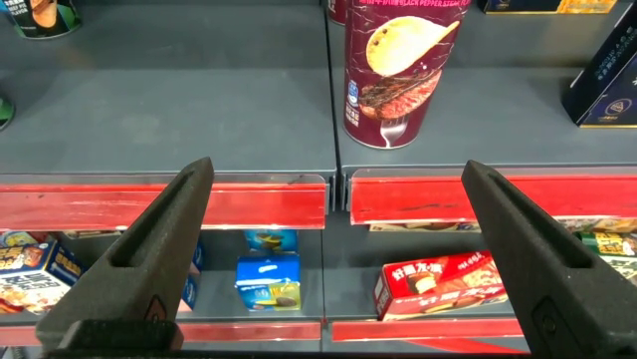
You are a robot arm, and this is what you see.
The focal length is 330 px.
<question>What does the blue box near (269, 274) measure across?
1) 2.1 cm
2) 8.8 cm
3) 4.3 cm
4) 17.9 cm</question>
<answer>2)</answer>
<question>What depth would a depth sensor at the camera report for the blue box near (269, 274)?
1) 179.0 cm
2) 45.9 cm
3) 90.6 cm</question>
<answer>2)</answer>
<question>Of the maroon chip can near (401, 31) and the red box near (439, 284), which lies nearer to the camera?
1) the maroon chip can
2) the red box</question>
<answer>1)</answer>
